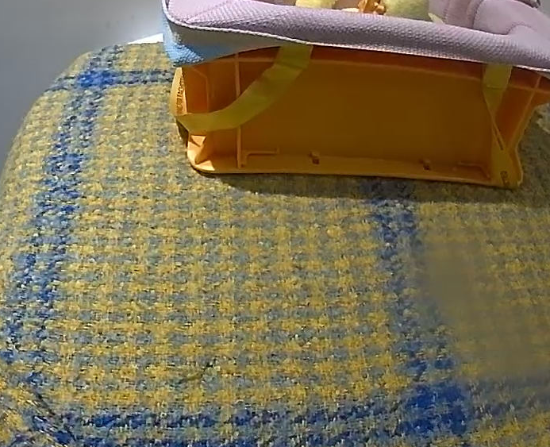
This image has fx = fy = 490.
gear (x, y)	Not visible
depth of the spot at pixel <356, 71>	33.0 centimeters
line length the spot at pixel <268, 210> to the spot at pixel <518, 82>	21.7 centimeters
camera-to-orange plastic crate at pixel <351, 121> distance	36.4 centimeters
